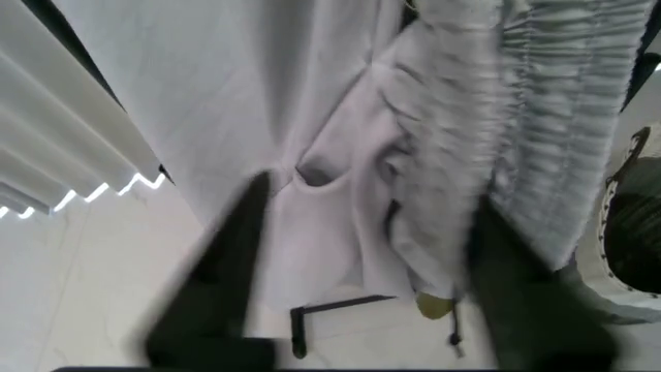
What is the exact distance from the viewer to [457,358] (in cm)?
97.0

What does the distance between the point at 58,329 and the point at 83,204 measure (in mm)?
571

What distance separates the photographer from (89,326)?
1243 millimetres

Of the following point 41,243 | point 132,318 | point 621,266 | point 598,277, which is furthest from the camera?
point 41,243

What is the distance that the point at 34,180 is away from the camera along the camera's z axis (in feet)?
4.688

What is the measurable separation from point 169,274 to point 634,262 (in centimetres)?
151.7

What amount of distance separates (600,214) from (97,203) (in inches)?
72.80

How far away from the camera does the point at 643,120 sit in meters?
1.172

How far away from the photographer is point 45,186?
1472mm

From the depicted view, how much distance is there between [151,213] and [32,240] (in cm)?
58.1

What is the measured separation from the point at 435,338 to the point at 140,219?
1267 millimetres

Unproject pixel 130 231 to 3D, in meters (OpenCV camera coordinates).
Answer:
(-0.848, 0.190, 1.436)

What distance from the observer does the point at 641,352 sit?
2.930ft

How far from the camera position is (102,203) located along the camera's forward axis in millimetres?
1553

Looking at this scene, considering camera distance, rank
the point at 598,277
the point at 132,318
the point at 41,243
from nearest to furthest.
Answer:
the point at 598,277 → the point at 132,318 → the point at 41,243

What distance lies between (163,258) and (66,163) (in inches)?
22.73

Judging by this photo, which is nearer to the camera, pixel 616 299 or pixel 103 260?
pixel 616 299

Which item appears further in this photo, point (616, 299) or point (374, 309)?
point (374, 309)

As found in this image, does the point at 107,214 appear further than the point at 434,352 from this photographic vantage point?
Yes

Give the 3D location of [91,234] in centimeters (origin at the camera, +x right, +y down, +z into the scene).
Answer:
(-104.5, 20.4, 147.3)

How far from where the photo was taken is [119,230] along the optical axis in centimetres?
145.1

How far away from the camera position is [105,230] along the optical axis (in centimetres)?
146.4

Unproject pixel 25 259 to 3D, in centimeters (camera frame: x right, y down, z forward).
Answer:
(-132.9, 31.6, 146.2)
